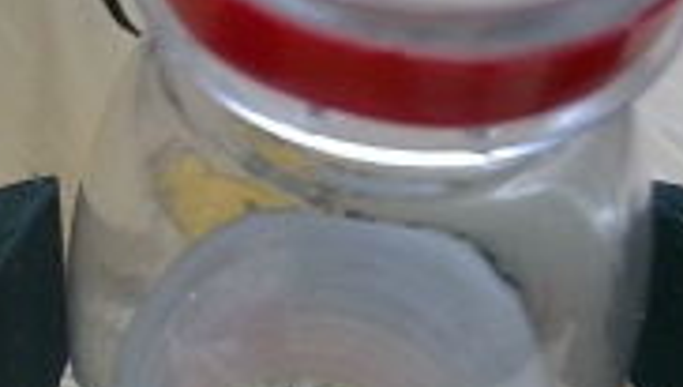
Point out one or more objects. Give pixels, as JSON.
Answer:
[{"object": "red ring", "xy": [414, 61]}, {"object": "clear plastic bottle", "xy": [377, 287]}]

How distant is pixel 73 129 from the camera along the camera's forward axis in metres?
0.209

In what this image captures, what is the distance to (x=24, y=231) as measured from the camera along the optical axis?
8.1 centimetres

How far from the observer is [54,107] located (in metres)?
0.200

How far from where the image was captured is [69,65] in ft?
0.631
